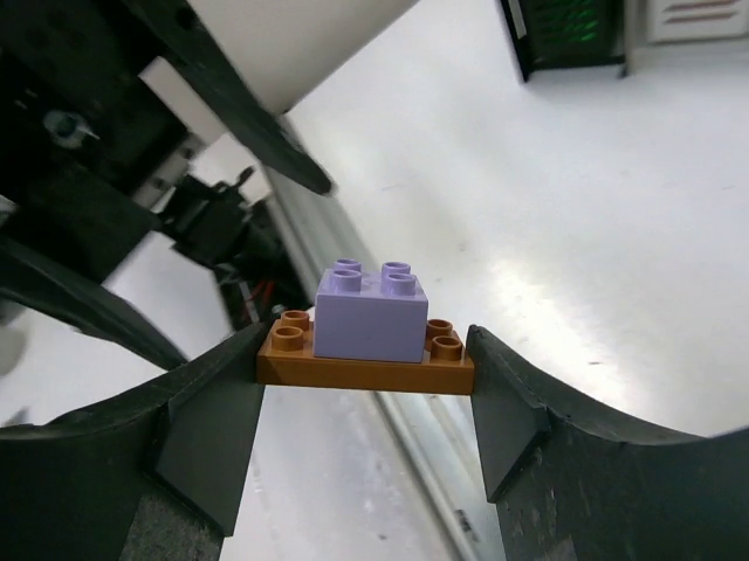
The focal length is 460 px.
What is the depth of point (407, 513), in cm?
37.5
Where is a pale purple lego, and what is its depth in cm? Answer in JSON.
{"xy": [369, 313], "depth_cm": 13.0}
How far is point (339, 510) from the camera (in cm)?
40.5
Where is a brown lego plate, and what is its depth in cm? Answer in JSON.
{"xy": [363, 369], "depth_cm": 13.1}
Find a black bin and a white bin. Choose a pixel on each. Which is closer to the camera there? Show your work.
Black bin: pixel (568, 35), depth ≈ 44.5 cm
White bin: pixel (696, 19), depth ≈ 39.2 cm
Depths: 39.2 < 44.5
Closer: white bin
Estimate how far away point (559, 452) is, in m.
0.07
